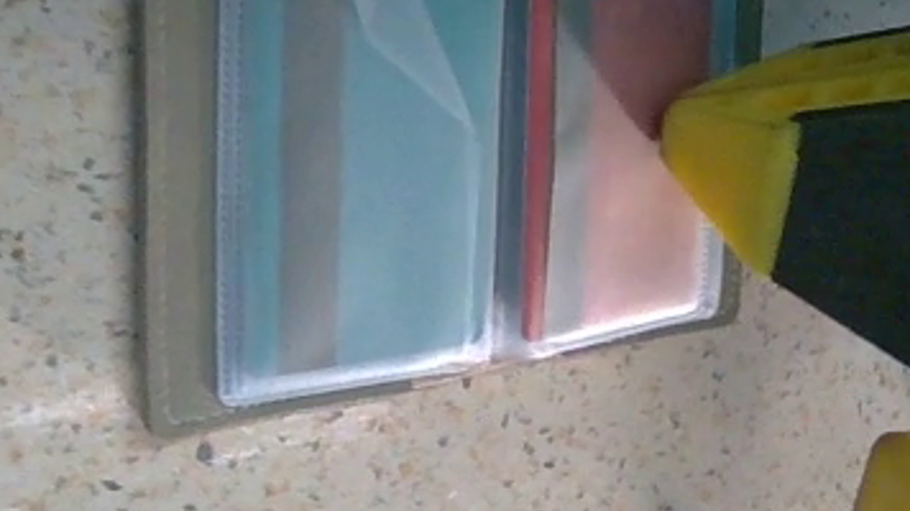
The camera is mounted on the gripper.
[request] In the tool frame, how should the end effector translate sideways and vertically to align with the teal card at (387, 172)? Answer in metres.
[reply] Right 0.005 metres and down 0.026 metres.
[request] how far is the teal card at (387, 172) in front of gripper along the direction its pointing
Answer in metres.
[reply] 0.103 metres.
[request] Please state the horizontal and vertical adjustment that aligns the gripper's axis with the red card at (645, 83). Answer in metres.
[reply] Right 0.063 metres and down 0.022 metres.
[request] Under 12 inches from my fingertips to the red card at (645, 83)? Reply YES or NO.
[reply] YES.
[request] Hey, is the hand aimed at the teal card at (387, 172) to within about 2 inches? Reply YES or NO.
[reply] YES.
